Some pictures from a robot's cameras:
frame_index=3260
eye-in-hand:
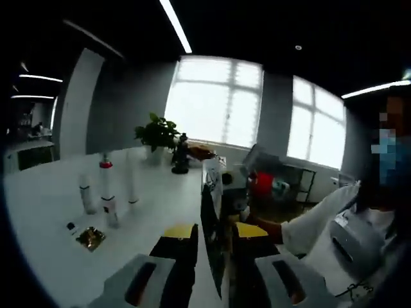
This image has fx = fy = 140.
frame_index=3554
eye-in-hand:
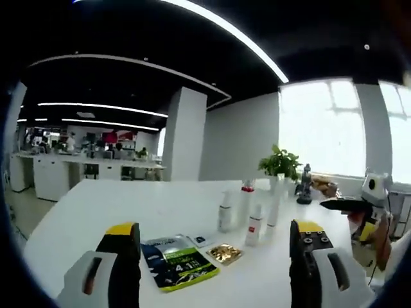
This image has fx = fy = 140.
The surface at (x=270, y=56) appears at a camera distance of 1.39 m.
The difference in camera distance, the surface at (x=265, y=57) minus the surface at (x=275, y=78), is -0.75 m.
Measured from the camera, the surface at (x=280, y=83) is 2.20 m away.
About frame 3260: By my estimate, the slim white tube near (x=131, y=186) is 0.33 m from the camera.
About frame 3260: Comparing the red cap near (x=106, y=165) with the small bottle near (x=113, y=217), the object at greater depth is the red cap.
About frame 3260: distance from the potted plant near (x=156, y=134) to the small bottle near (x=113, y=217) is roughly 0.76 m
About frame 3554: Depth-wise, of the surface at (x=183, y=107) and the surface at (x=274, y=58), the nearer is the surface at (x=274, y=58).
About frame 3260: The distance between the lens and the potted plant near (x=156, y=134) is 0.92 m.
